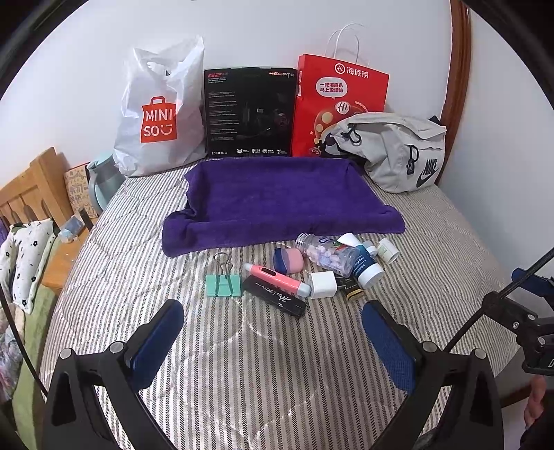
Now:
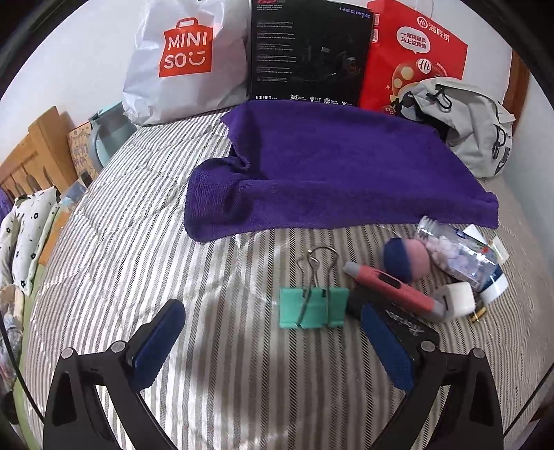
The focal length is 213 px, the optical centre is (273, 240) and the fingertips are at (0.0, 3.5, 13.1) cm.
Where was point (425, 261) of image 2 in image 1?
[298, 260]
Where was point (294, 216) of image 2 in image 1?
[221, 241]
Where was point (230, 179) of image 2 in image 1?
[184, 224]
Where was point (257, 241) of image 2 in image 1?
[200, 255]
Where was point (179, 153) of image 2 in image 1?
[158, 202]
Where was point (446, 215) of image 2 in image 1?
[344, 228]
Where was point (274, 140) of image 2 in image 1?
[219, 191]
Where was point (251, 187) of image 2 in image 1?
[195, 227]
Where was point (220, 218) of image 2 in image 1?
[180, 245]
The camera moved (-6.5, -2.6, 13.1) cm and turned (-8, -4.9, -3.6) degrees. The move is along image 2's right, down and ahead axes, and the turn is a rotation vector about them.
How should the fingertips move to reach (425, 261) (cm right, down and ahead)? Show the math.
Same point in image 1: (298, 260)
Lens distortion: too large to triangulate
Estimated depth ≈ 13.6 cm
Right of the camera ≈ 12.0 cm
Down from the camera ≈ 1.6 cm
Offset = (right, down, depth) - fingertips = (12.0, 1.6, 13.6) - (0.0, 3.5, 13.1) = (12.0, -1.9, 0.5) cm
Between the fingers? no
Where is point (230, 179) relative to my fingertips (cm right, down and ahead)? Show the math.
Same point in image 1: (184, 224)
Lens distortion: too large to triangulate
Estimated depth ≈ 14.4 cm
Right of the camera ≈ -3.1 cm
Down from the camera ≈ -4.3 cm
Offset = (right, down, depth) - fingertips = (-3.1, -4.3, 14.4) - (0.0, 3.5, 13.1) = (-3.1, -7.8, 1.3) cm
Between the fingers? no
